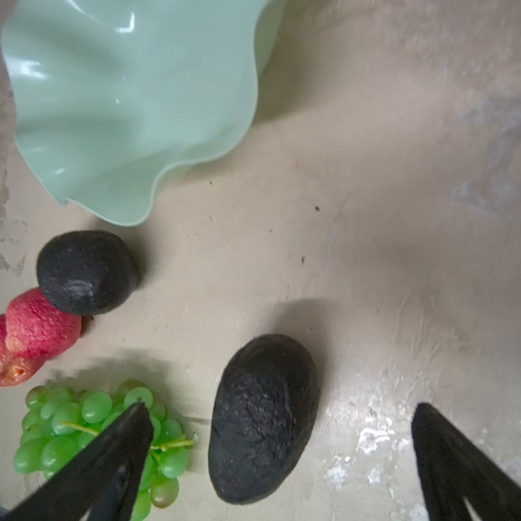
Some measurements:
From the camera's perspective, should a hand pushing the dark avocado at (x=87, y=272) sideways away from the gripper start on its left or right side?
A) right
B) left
A)

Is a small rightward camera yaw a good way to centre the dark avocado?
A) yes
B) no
B)

